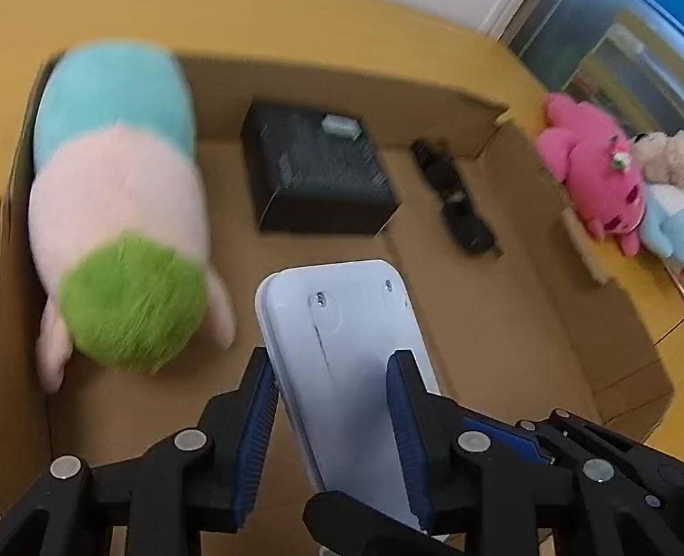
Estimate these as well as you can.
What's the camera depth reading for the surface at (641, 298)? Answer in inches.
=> 19.5
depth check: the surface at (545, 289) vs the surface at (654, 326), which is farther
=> surface at (654, 326)
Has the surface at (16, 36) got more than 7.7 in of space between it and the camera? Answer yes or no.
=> yes
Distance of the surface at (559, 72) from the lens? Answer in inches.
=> 33.5
